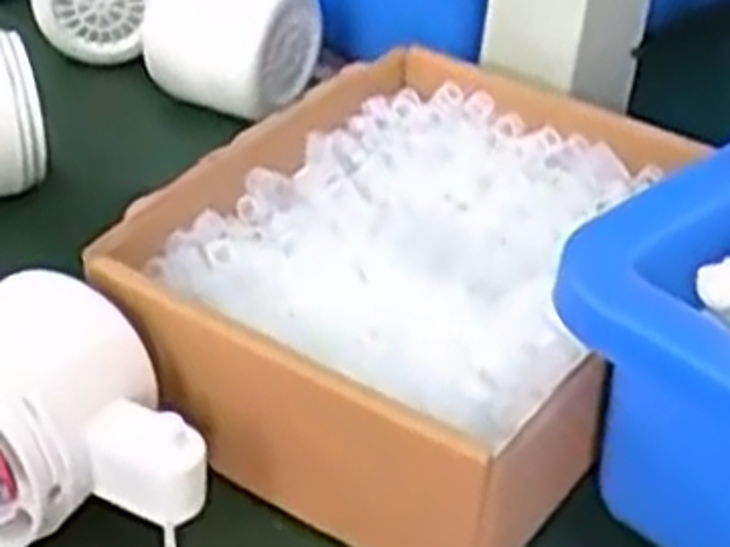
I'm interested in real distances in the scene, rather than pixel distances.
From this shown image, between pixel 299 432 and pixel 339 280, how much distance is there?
0.058 metres

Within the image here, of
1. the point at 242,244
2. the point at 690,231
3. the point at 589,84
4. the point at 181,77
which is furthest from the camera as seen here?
the point at 181,77

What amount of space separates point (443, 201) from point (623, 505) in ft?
0.400

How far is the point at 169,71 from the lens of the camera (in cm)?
52.4

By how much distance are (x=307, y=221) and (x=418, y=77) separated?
0.302 ft

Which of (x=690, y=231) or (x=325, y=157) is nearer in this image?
(x=690, y=231)

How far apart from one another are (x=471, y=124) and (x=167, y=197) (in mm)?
114

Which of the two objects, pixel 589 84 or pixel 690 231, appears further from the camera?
pixel 589 84

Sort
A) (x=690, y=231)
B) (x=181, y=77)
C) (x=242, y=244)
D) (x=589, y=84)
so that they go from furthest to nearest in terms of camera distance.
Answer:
(x=181, y=77), (x=589, y=84), (x=242, y=244), (x=690, y=231)

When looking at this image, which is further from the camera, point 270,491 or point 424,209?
point 424,209

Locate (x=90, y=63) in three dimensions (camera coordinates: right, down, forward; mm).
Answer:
(-117, -90, 571)

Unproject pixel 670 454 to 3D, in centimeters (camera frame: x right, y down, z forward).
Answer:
(7.5, 4.5, 34.1)

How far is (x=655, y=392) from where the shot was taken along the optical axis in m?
0.330

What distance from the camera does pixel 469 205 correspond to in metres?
0.440

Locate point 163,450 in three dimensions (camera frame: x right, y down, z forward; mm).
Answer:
(-49, 43, 326)

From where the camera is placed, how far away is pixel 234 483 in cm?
37.3

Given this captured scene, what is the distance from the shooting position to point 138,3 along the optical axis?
55.6cm

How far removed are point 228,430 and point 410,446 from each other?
0.200 feet

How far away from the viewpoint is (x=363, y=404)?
0.327 m

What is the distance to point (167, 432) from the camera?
32.7 centimetres

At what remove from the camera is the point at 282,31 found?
1.701ft

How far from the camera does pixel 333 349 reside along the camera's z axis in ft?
1.206

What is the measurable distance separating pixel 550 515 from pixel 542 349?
48mm
